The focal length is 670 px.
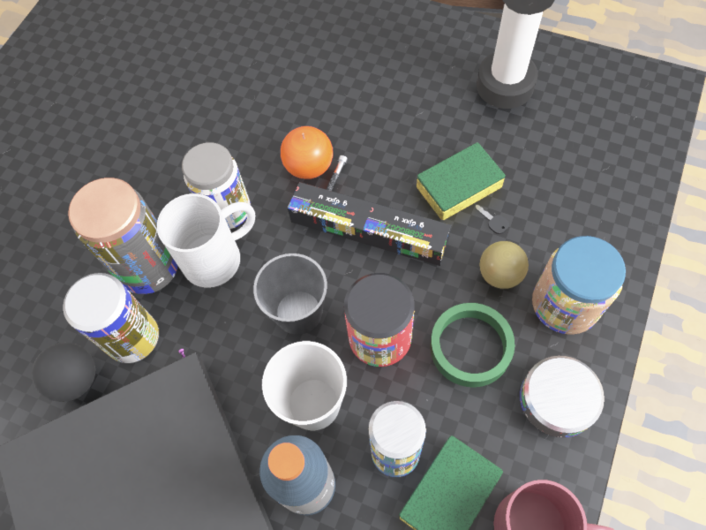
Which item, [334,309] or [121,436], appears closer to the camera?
[121,436]

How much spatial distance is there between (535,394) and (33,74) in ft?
2.757

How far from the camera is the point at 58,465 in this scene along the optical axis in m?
0.717

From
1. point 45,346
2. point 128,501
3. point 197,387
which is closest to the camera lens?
point 128,501

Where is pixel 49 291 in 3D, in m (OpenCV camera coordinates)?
(-0.382, 0.033, 0.844)

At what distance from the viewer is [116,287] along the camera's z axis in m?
0.707

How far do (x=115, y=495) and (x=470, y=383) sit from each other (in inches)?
15.76

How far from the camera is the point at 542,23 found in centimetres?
184.3

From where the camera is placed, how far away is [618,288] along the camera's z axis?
69.6 centimetres

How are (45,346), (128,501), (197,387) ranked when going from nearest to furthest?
1. (128,501)
2. (197,387)
3. (45,346)

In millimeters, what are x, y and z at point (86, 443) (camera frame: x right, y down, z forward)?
(-288, 194, 726)

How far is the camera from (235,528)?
682mm

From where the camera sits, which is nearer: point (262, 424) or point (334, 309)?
point (262, 424)

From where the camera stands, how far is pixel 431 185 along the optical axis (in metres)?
0.850

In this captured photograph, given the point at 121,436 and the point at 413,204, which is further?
the point at 413,204

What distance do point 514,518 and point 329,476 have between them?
8.15 inches

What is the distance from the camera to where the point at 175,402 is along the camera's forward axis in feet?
2.429

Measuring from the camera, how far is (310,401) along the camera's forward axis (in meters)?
0.765

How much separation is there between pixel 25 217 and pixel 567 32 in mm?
1498

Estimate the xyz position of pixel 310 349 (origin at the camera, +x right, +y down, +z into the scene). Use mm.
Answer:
(-45, 89, 708)

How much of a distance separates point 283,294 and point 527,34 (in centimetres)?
43.7

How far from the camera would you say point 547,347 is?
783mm

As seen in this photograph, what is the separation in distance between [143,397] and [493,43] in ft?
2.251
